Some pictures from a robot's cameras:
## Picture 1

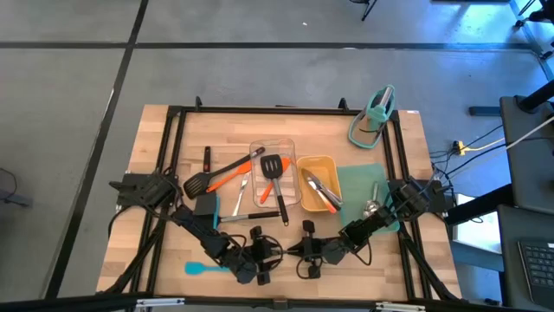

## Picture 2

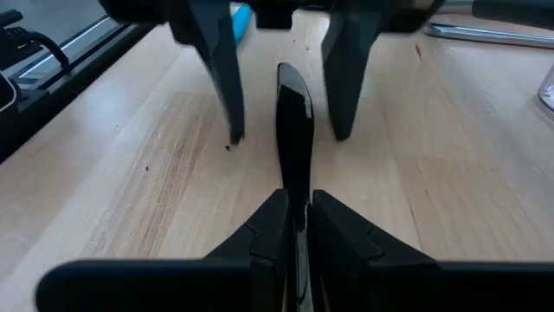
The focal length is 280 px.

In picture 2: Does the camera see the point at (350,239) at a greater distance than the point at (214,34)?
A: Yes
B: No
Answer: B
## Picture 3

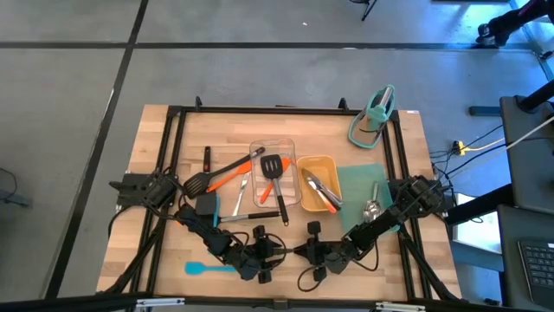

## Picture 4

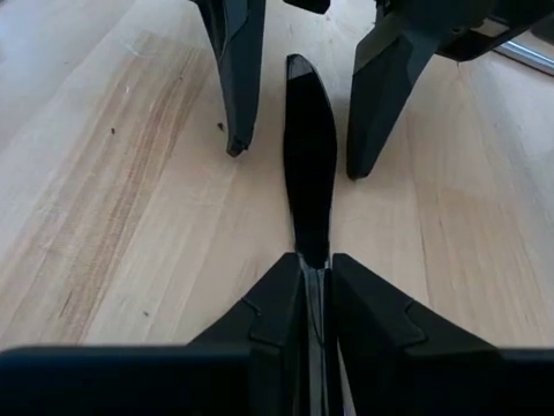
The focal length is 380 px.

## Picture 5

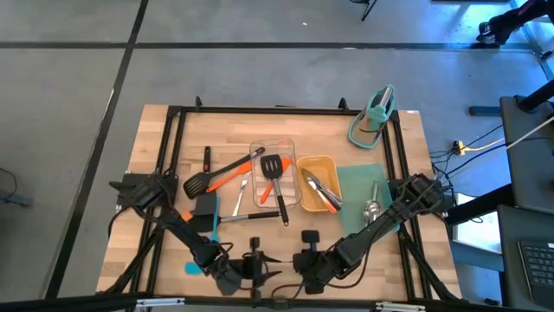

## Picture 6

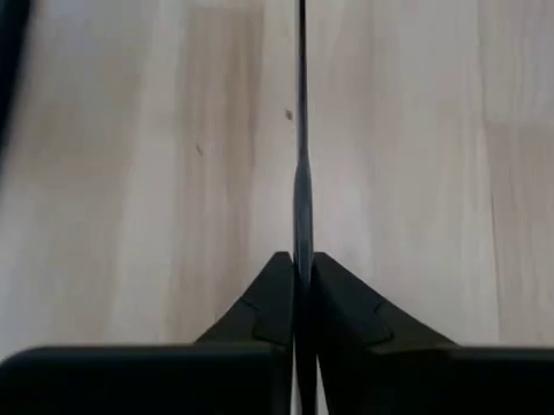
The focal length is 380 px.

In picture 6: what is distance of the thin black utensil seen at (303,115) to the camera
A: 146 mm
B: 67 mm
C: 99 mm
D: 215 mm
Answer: A
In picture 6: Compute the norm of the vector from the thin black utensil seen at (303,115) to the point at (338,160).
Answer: 23 mm.
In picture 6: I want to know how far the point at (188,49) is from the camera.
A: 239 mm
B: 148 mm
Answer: B
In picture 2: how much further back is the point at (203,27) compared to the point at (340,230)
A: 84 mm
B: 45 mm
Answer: B
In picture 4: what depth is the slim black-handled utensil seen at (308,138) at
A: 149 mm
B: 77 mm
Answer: A
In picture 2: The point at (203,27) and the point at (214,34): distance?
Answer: 5 mm.
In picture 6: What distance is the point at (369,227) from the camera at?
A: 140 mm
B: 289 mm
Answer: A
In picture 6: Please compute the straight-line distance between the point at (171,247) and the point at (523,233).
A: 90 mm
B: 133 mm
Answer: B
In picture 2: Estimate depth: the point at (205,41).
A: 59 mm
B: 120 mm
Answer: B
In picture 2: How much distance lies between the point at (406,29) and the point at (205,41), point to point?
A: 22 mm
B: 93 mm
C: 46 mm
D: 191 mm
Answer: B
